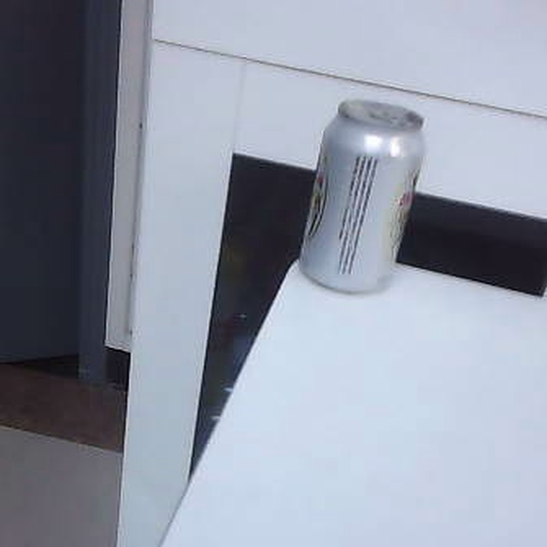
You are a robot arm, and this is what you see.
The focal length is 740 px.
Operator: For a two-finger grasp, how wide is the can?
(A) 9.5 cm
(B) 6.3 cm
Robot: B
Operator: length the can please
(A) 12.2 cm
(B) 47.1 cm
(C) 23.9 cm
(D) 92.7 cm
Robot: A
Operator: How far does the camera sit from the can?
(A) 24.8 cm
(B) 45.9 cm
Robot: B
